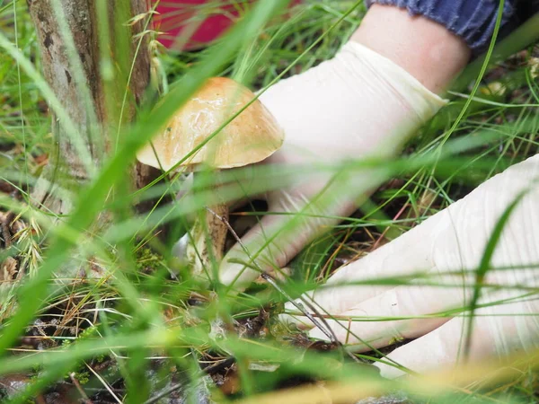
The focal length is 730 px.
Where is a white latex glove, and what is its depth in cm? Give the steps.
Pixel: (330, 133)
Opposite edges: (234, 287), (387, 59)
Apparent span = sqrt((387 - 234)^2 + (287 - 59)^2) = 275 px
Real span: about 17.8 cm
Distance from the camera = focal length * real span / apparent span = 730 * 17.8 / 275 = 47.3 cm
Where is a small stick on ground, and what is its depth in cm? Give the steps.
Pixel: (283, 293)
Opposite edges: (206, 206), (357, 361)
Apparent span = sqrt((357 - 206)^2 + (361 - 206)^2) = 216 px
Real span: about 10.7 cm
Distance from the camera = focal length * real span / apparent span = 730 * 10.7 / 216 = 36.2 cm
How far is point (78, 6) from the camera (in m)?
0.384
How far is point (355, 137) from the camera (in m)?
0.475
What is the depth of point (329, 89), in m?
0.484
